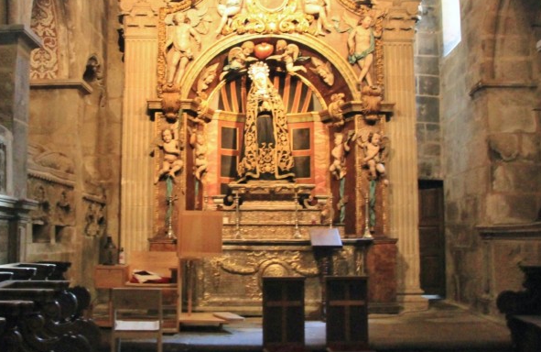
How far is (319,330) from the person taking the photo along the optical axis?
27.9 ft

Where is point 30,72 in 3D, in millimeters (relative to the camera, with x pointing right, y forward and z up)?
(-3167, 9170, 1359)

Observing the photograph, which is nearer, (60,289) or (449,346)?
(60,289)

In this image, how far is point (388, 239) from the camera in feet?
33.8

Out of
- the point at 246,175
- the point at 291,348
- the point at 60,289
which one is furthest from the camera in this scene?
the point at 246,175

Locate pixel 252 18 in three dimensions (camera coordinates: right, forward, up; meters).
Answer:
(-0.28, 10.83, 2.41)

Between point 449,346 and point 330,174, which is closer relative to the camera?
point 449,346

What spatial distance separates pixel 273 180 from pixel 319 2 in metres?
2.85

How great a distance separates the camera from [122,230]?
10.4m

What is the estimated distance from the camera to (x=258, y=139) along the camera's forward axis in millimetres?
10881

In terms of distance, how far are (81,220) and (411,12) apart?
596cm

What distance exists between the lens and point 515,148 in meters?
10.0

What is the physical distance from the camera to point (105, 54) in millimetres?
11089

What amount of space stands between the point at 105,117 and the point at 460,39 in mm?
5820

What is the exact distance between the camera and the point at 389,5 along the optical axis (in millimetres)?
11280

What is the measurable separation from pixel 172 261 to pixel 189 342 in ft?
3.93

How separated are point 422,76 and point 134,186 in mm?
5831

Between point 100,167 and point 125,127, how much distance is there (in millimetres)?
839

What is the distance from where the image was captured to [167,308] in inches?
312

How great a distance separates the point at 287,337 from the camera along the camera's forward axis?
263 inches

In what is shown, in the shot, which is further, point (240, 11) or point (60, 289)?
point (240, 11)

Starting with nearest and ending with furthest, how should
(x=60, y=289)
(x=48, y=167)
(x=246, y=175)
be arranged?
(x=60, y=289)
(x=48, y=167)
(x=246, y=175)

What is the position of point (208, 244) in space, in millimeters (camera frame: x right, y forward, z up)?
(-703, 8003, -765)
